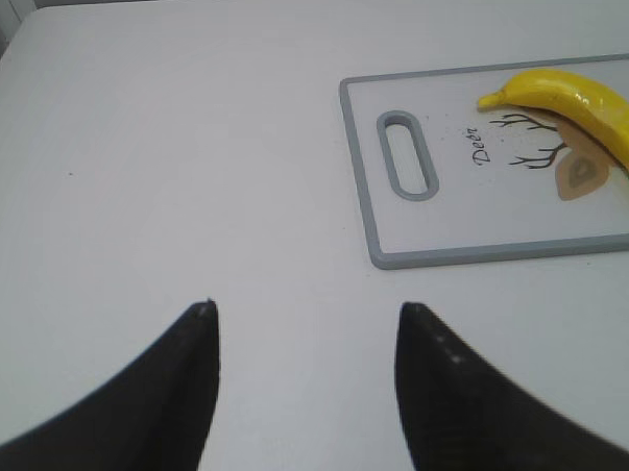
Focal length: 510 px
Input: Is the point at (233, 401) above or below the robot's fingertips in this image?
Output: Below.
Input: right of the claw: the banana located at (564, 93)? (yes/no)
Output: Yes.
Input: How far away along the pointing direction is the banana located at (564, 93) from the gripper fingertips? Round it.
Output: 36 centimetres.
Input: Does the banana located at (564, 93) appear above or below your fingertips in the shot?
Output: Above.
